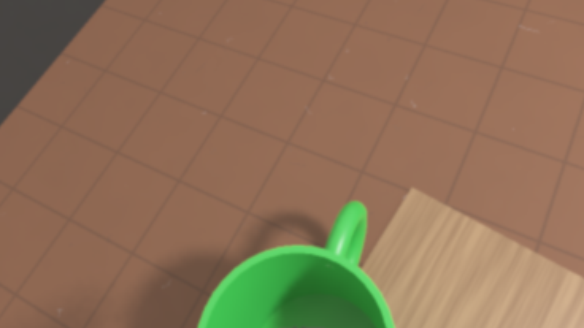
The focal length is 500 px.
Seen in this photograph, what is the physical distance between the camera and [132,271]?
1.046 ft

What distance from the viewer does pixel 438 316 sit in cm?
27.7

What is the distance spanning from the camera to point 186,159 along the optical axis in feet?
1.14

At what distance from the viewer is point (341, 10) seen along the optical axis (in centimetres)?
38.4

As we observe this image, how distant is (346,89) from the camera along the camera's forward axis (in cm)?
35.2

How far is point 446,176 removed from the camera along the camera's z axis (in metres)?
0.31

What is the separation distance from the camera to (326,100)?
0.35 m

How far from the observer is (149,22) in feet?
1.35
